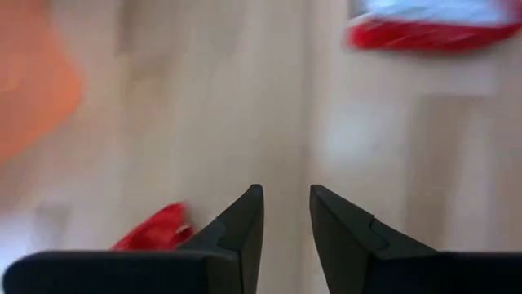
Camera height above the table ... 0.150 meters.
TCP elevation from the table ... 0.039 meters.
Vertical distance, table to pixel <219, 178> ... 0.000 meters.
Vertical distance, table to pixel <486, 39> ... 0.015 meters.
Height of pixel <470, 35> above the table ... 0.017 meters.
